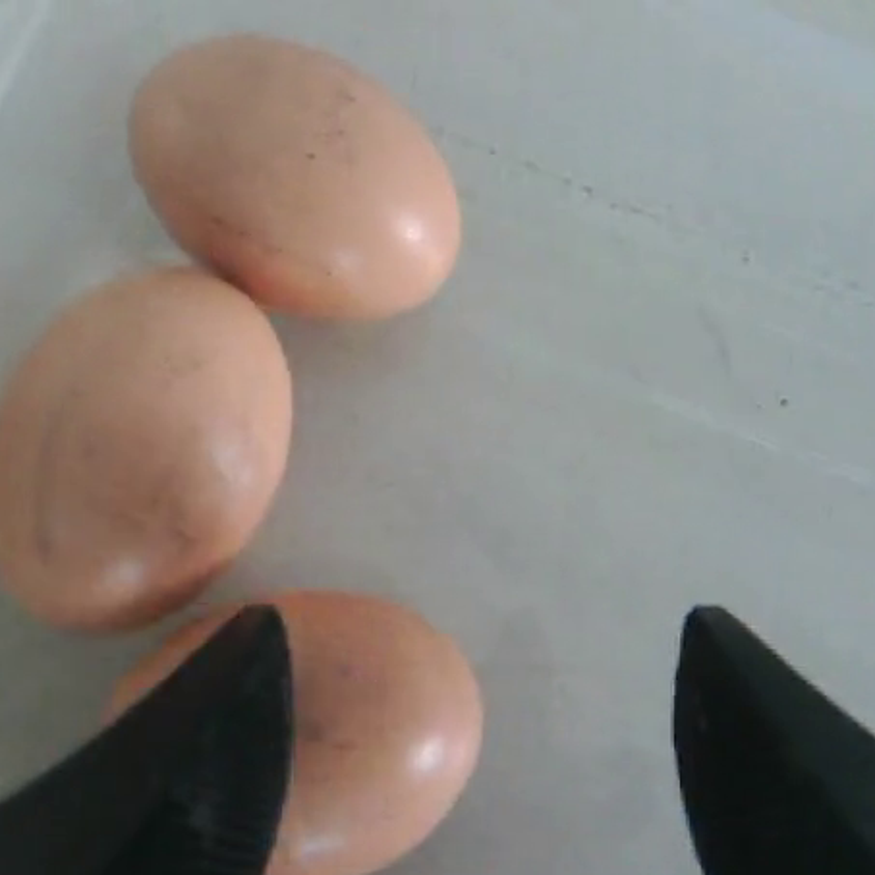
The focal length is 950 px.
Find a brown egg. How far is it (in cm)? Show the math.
Pixel: (136, 445)
Opposite edges: (27, 605), (242, 294)
Size in the image = √((242 − 27)² + (605 − 294)²) = 378 px
True size ≈ 5.2 cm
Distance from the camera = focal length × true size ÷ size in the image = 950 × 5.2 ÷ 378 = 13.1 cm
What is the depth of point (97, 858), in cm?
6.7
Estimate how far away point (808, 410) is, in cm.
19.6
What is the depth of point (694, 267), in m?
0.198
